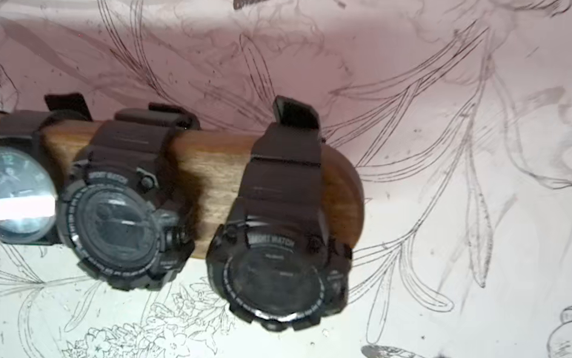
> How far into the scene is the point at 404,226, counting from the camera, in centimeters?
23.7
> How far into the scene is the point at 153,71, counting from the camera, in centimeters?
25.5
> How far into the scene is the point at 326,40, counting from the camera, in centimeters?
23.7
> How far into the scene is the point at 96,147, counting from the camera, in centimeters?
15.8
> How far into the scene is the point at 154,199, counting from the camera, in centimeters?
15.1
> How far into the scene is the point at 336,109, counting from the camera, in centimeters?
23.9
